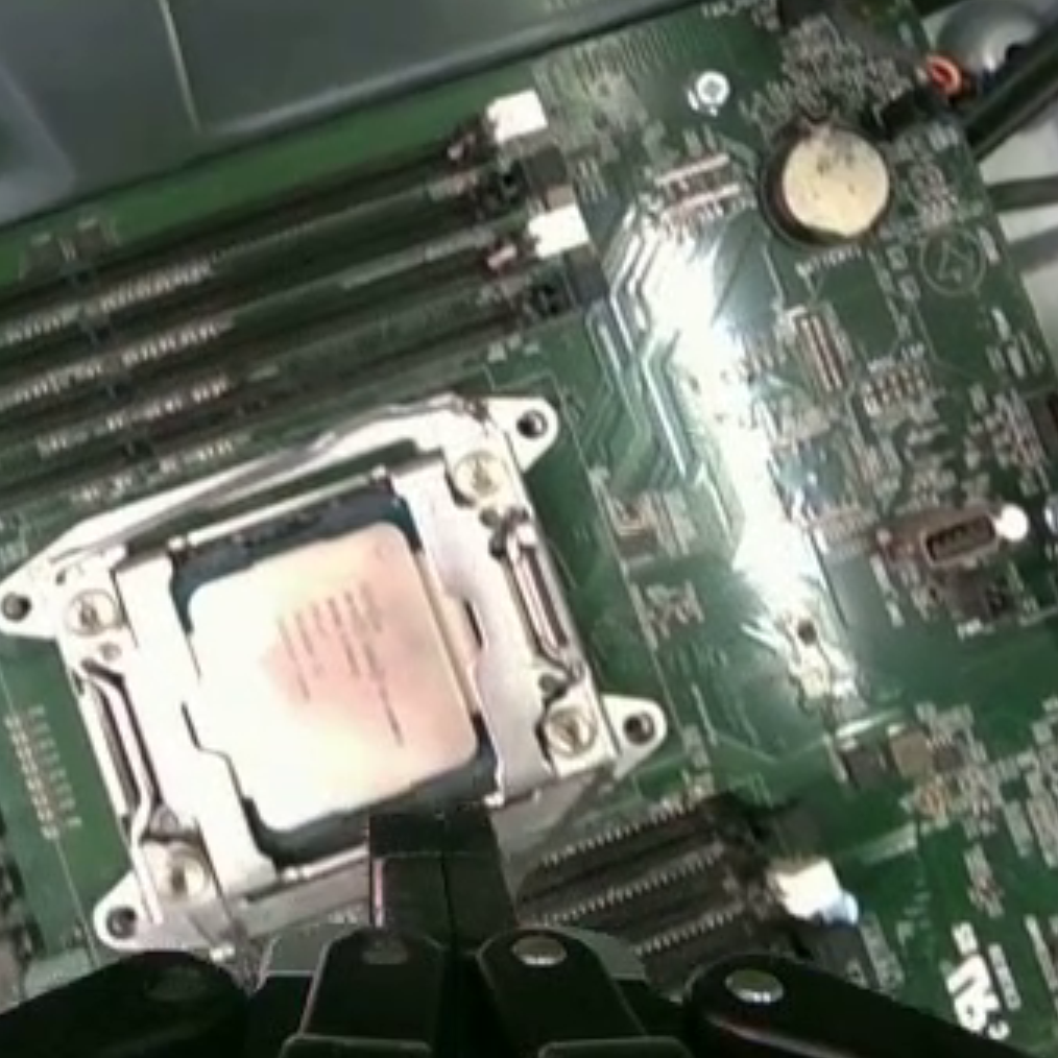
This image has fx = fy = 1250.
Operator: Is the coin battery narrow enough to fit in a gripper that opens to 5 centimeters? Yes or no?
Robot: yes
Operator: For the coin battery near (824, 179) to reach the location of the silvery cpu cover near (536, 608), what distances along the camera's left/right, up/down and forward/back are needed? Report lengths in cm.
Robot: left: 5.3 centimeters; down: 7.5 centimeters; back: 1.0 centimeters
